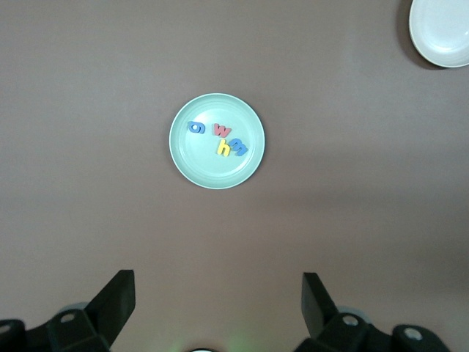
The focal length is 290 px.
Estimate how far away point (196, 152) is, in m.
0.617
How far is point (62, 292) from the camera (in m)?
0.675
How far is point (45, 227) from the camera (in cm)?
64.4
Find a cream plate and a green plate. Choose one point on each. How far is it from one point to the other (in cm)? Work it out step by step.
Cream plate: at (439, 33), depth ≈ 58.6 cm
Green plate: at (204, 167), depth ≈ 62.3 cm
Gap across the image ≈ 56.4 cm
Depth gap = 62.3 - 58.6 = 3.7 cm
Straight-line distance = sqrt(gap across the image^2 + depth gap^2) = sqrt(56.4^2 + 3.7^2) = 56.5 cm
